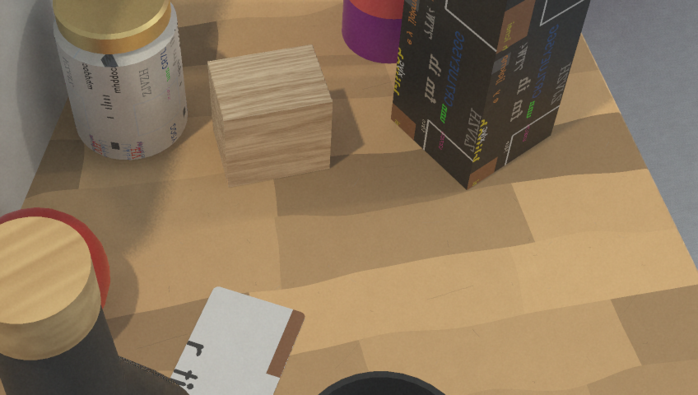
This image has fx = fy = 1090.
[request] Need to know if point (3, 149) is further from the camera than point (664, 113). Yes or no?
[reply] no
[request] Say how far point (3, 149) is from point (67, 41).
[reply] I get 68 mm.
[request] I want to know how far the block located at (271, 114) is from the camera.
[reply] Its depth is about 609 mm.
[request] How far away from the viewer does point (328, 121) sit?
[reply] It's about 627 mm away.
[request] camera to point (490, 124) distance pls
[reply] About 617 mm.
